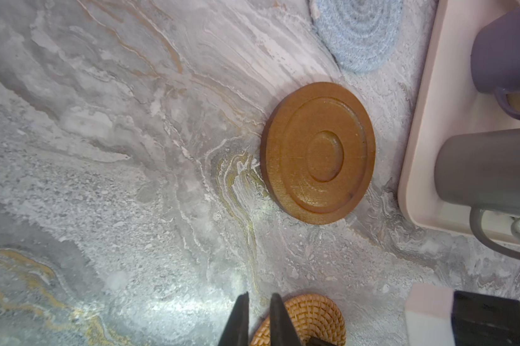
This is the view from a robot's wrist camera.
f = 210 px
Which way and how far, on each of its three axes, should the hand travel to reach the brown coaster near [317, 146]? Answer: It's 2.0in right, 1.4in up and 4.3in forward.
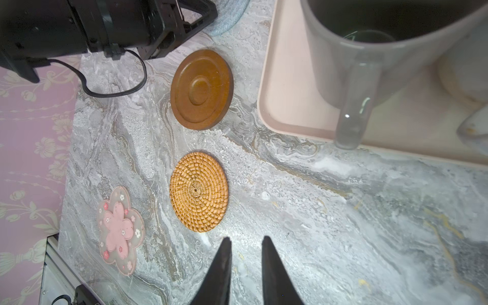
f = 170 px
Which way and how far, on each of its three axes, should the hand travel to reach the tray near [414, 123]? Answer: It's 5.9in right, 1.5in up and 3.2in forward.
